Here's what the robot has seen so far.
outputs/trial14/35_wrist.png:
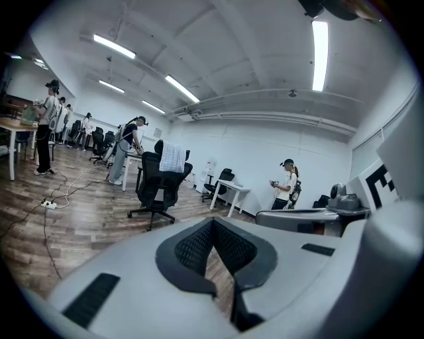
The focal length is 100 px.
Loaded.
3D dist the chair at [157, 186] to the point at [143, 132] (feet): 17
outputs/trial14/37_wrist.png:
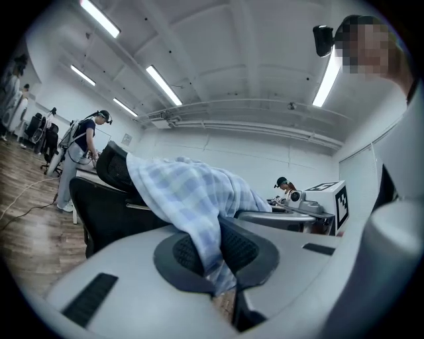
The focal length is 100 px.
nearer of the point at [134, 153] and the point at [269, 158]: point at [269, 158]
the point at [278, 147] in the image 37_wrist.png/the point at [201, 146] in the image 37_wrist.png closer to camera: point at [278, 147] in the image 37_wrist.png
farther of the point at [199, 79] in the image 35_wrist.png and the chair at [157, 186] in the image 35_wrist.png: point at [199, 79] in the image 35_wrist.png
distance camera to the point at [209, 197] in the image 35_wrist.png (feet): 9
